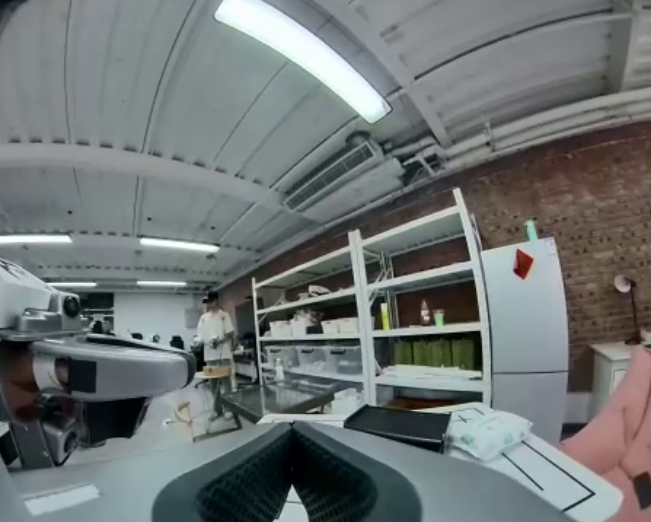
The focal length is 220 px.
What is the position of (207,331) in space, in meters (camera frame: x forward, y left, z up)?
(2.408, 1.479, -0.851)

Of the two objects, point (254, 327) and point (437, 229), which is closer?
point (437, 229)

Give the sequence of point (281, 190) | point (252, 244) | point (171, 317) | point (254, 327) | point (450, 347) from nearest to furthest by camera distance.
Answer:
point (450, 347), point (281, 190), point (254, 327), point (252, 244), point (171, 317)

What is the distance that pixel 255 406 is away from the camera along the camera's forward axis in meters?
1.09

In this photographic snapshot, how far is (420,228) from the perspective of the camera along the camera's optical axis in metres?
1.86

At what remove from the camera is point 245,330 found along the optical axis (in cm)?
410.5

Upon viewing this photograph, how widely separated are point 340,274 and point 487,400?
222.7cm

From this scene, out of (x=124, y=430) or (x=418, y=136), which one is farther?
(x=418, y=136)

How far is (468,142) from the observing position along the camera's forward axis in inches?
70.17

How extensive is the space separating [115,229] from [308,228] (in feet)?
10.48

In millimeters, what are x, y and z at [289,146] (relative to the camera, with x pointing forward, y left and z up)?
(2220, 344, 1193)

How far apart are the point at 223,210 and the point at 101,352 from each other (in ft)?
11.04

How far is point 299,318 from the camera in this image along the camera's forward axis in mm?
2673

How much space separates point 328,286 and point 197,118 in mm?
2510

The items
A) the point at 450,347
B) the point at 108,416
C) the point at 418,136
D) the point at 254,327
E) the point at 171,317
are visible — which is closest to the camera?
the point at 108,416

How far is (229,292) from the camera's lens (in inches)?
217.15

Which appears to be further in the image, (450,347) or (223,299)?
(223,299)

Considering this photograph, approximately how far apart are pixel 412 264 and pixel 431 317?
0.71m

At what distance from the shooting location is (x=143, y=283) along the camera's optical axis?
168.51 inches

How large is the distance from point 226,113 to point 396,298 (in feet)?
8.13

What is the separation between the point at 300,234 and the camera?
3792 mm

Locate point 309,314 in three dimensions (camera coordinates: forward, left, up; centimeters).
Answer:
(268.9, 19.4, -66.0)

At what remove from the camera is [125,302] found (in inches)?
177.47
